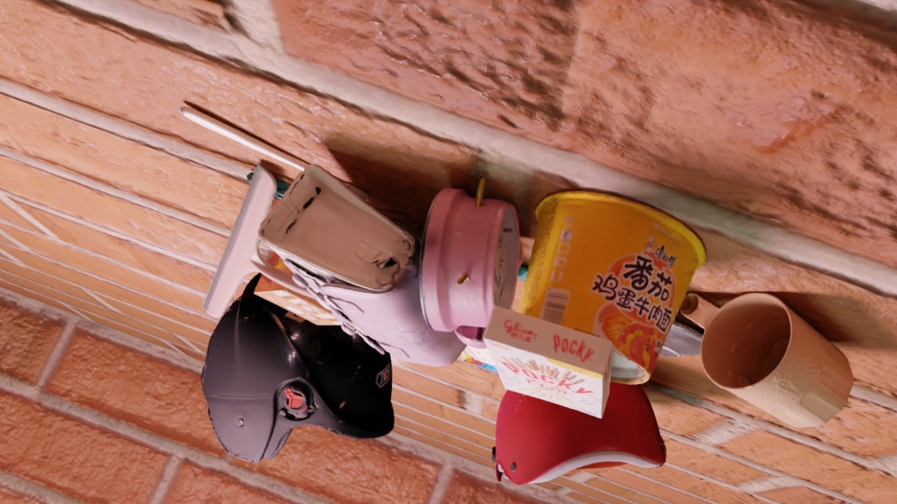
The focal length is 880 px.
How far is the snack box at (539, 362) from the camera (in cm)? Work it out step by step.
Edges: (483, 341), (609, 380)
True size parallel to the image plane ≈ 9.8 cm
Size in pixels = √((609 − 483)² + (380 − 341)²) = 132 px
Depth = focal length × true size ÷ size in pixels = 880 × 9.8 ÷ 132 = 65.3 cm
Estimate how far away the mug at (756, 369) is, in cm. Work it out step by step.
Edges: (682, 304), (848, 398)
True size parallel to the image plane ≈ 16.1 cm
Size in pixels = √((848 − 682)² + (398 − 304)²) = 191 px
Depth = focal length × true size ÷ size in pixels = 880 × 16.1 ÷ 191 = 74.2 cm
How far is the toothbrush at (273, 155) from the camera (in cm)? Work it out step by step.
Edges: (179, 108), (366, 197)
True size parallel to the image plane ≈ 18.6 cm
Size in pixels = √((366 − 179)² + (197 − 108)²) = 207 px
Depth = focal length × true size ÷ size in pixels = 880 × 18.6 ÷ 207 = 79.1 cm
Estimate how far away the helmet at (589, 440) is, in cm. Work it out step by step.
Edges: (493, 451), (664, 440)
True size parallel to the image plane ≈ 21.1 cm
Size in pixels = √((664 − 493)² + (451 − 440)²) = 171 px
Depth = focal length × true size ÷ size in pixels = 880 × 21.1 ÷ 171 = 108.6 cm
